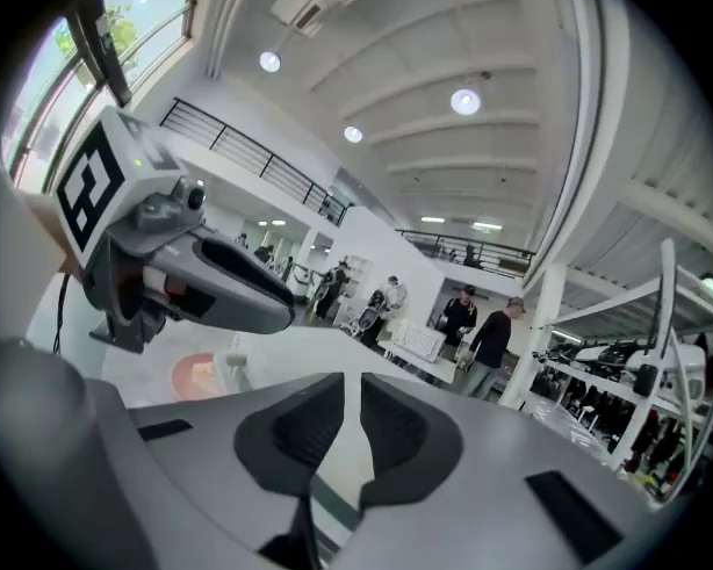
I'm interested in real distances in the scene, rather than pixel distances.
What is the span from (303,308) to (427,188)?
19.900 feet

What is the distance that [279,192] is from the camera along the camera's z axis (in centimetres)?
426.7

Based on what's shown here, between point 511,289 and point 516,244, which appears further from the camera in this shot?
point 516,244

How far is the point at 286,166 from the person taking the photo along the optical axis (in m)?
4.129

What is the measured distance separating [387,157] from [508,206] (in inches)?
173.89

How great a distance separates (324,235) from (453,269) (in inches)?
159.24

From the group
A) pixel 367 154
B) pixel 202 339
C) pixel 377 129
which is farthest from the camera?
pixel 367 154

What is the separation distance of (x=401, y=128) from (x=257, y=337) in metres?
6.180

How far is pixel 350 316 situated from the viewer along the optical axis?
14.317 ft

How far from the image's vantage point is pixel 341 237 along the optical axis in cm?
516.4

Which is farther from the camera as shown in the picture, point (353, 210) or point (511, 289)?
point (353, 210)

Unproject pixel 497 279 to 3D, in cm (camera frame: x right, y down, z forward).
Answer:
(366.4, -15.4, 385.2)

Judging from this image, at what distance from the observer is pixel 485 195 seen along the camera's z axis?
181.88 inches

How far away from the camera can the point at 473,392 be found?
1.911 metres

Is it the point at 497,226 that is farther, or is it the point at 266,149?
the point at 497,226

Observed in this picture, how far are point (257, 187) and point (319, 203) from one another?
1957 millimetres

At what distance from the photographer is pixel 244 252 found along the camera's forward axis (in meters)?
0.142

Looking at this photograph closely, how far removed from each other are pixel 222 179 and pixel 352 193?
13.916 ft

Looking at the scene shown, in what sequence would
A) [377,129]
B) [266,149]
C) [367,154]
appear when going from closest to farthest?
1. [266,149]
2. [377,129]
3. [367,154]

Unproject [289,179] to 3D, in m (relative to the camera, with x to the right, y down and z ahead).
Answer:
(-1.877, -2.990, 4.340)

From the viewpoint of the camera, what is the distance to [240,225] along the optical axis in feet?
15.641

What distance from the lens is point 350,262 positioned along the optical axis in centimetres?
481.4

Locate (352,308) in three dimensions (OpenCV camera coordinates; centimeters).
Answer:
(-10.3, 58.8, 439.7)
